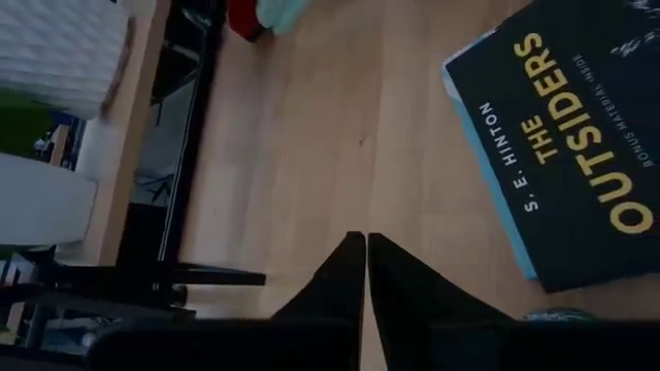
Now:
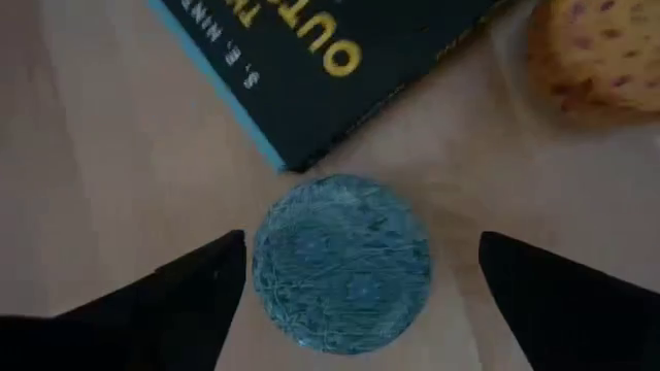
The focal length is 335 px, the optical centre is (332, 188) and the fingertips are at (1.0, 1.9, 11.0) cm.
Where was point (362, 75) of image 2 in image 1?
[649, 241]
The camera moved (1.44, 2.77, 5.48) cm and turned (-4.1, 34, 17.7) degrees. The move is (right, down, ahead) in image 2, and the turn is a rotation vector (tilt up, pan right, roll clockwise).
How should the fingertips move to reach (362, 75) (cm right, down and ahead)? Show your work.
Match in image 1: (649, 241)
Lens distortion: small
Without the rotation = (649, 241) rotated by (4.1, -34, -17.7) degrees = (387, 159)
Shift in y = 159 - 75 = 84 px
Pixels from centre = 159 - 188 = -29 px
Depth = (focal length * move down - pixels from centre * move ahead) / shift = (335 * 2.77 - (-29) * 5.48) / 84 = (927.95 - (-158.92)) / 84 = 1086.87 / 84 = 12.9 cm
Right of the camera = (x - centre x) * depth / focal length = (362 - 332) * 12.9 / 335 = 1.2 cm
Down from the camera = (y - centre y) * depth / focal length = (75 - 188) * 12.9 / 335 = -4.4 cm
From the fingertips = (right, down, depth) - fingertips = (1.2, -4.4, 12.9) - (1.0, 1.9, 11.0) = (0.2, -6.3, 1.9) cm
Would the fingertips close on that exact spot? no
